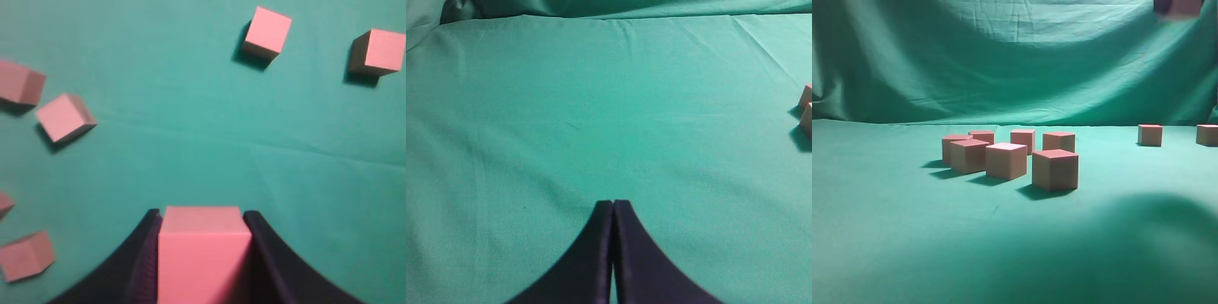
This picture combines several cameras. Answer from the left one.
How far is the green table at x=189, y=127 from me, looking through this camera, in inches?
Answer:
11.5 in
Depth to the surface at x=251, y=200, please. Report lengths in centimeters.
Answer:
29.5 cm
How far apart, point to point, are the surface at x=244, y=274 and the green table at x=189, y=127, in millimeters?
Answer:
200 mm
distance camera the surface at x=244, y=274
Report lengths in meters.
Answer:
0.102 m
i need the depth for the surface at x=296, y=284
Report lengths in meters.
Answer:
0.072 m
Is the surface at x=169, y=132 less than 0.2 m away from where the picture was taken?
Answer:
nope
